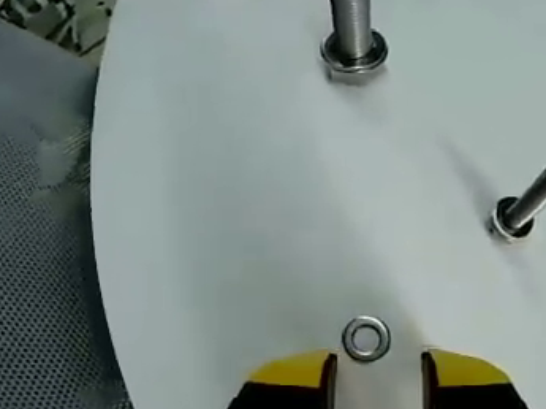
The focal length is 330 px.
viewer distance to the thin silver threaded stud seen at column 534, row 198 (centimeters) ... 9.1
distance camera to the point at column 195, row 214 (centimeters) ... 17.0
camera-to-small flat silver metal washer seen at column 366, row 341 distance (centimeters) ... 12.3
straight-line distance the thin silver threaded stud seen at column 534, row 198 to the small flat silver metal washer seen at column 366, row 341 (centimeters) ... 8.6
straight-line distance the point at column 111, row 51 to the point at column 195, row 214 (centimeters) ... 22.3
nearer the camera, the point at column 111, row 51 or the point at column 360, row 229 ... point at column 360, row 229
